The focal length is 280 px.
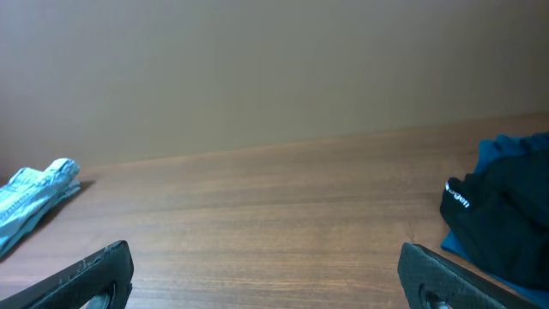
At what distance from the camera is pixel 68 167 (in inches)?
24.89

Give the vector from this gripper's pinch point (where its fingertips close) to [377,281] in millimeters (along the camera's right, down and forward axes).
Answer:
(108, 96, 188)

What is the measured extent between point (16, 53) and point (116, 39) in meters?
0.265

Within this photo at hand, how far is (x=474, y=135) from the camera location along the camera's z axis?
504mm

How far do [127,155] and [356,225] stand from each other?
0.619m

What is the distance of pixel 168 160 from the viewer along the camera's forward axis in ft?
2.266

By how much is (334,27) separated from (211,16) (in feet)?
0.764

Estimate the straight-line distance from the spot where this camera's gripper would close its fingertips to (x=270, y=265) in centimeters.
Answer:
25.5

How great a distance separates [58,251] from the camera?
43.8 centimetres

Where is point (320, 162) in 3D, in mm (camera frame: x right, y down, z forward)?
(91, 17, 526)

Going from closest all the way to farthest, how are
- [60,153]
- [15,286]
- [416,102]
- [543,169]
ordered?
[543,169] → [15,286] → [416,102] → [60,153]

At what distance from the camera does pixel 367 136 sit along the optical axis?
58.8 cm

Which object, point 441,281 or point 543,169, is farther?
point 543,169

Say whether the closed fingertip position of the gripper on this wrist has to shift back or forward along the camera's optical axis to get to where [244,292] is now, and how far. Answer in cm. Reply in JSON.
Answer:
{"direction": "forward", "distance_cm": 20.9}

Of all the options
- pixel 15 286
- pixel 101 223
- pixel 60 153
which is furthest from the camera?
pixel 60 153

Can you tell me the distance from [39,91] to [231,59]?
500 mm

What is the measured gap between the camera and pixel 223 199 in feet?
1.569

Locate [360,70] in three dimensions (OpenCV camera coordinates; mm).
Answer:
(171, -160, 536)

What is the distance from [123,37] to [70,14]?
118 millimetres

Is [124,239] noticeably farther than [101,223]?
No

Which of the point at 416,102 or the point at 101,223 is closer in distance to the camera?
the point at 101,223

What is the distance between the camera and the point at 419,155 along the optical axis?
480 millimetres

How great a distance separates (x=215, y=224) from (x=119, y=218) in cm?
19.9

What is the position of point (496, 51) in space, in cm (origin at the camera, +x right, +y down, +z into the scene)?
(39.5, -18.1, 48.5)

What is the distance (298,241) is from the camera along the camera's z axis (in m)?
0.356

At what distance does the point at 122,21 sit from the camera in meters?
0.562

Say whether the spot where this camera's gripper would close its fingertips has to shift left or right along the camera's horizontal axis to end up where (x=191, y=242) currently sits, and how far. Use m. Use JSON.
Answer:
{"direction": "left", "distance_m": 0.114}
